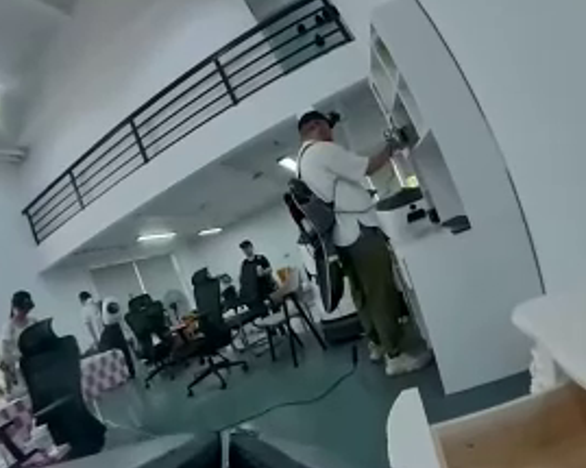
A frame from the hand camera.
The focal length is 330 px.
Along the camera's depth axis, how much farther is the point at (275, 223) than the point at (310, 18)?
approximately 3.62m

What's the distance to the point at (160, 88) from the camera position?
approximately 4.29m

What's the range from the camera to the point at (166, 59)?
approximately 4.24m

